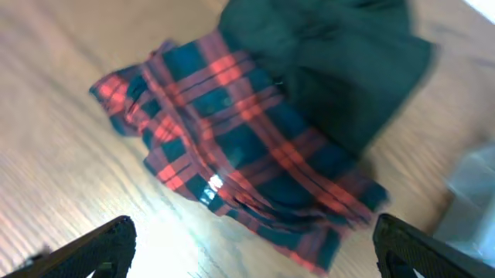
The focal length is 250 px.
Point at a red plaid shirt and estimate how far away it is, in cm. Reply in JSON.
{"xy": [195, 100], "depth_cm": 30.0}
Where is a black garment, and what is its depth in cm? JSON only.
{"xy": [341, 54], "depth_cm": 32.4}
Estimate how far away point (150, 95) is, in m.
0.283
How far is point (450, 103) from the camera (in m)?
0.390
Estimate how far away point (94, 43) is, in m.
0.353
